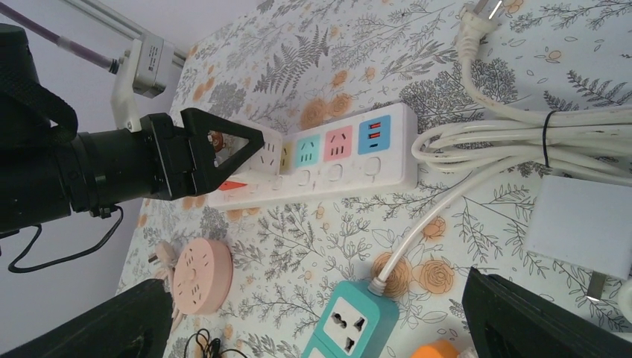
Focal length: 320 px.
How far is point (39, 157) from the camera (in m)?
0.205
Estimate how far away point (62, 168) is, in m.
0.210
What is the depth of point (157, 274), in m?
0.529
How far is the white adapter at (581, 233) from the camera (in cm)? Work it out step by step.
Real span ~ 5.0 cm
Edges: (576, 265), (590, 181)
Apparent span = sqrt((590 - 576)**2 + (265 - 181)**2) = 85 px
Depth = focal length * real span / apparent span = 320 * 5.0 / 85 = 18.8 cm
